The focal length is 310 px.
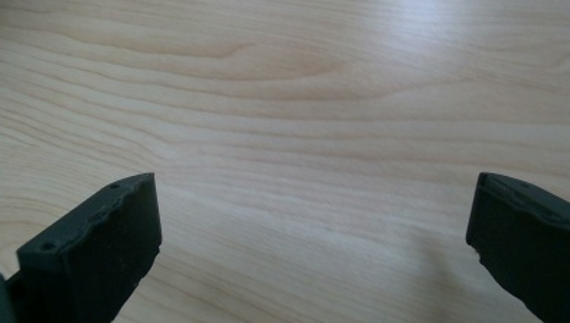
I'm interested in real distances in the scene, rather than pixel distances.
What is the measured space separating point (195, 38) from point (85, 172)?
8.9 cm

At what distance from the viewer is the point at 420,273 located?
106mm

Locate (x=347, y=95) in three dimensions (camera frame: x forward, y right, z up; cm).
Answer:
(14.4, 2.9, 3.0)

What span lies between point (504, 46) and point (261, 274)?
155mm

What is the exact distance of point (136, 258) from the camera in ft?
0.248

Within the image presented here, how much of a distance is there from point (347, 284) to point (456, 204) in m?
0.051

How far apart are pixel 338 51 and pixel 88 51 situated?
0.452 feet

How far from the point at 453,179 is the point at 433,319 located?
52 millimetres

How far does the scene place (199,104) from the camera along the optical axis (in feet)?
0.489

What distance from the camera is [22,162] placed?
14.2 cm

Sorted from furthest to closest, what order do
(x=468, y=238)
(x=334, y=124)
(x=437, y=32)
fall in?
1. (x=437, y=32)
2. (x=334, y=124)
3. (x=468, y=238)

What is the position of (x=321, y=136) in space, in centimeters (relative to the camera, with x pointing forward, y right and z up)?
(13.5, 1.6, 1.1)

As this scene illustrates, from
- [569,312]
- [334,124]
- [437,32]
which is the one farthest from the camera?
[437,32]

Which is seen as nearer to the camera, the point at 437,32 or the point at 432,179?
the point at 432,179

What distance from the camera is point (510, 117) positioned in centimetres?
13.2

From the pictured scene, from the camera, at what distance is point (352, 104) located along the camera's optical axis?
0.464 ft

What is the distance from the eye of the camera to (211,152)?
136 mm

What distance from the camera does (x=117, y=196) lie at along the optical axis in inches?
2.84

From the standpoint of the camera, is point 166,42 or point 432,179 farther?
point 166,42

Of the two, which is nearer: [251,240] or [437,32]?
[251,240]

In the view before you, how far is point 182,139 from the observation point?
140 millimetres

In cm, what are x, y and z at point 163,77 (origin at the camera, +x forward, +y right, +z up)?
(16.0, -6.2, 4.3)

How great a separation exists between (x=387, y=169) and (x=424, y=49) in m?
0.071
